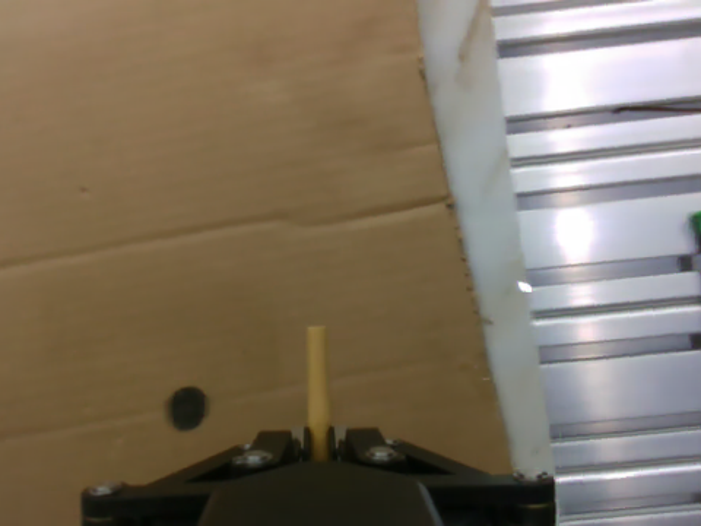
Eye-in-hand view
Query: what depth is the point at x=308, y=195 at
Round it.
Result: Approx. 34 centimeters.
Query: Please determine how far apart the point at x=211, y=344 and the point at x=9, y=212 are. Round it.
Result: Approx. 13 centimeters.
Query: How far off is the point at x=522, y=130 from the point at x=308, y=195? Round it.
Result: Approx. 12 centimeters.
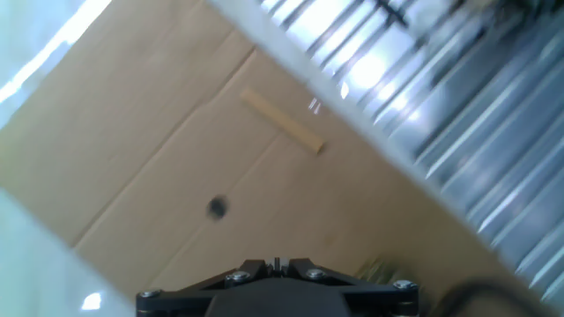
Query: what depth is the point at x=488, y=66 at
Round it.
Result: Approx. 44 centimeters.
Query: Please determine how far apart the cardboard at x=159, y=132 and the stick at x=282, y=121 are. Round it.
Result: Approx. 13 centimeters.
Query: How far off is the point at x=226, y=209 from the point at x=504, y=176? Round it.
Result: Approx. 30 centimeters.
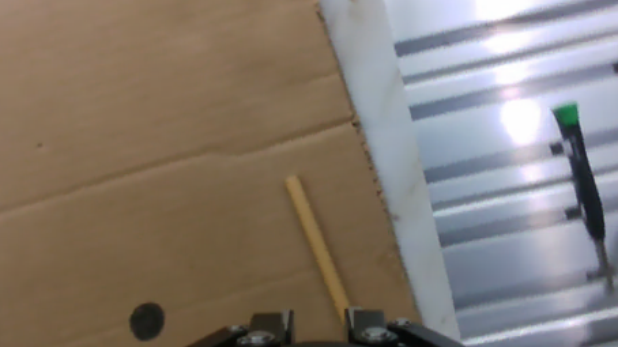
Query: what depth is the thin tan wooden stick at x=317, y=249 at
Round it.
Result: Approx. 37 centimeters.
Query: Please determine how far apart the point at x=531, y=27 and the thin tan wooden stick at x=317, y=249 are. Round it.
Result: Approx. 19 centimeters.
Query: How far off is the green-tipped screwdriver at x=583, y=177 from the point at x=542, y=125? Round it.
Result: Approx. 4 centimeters.
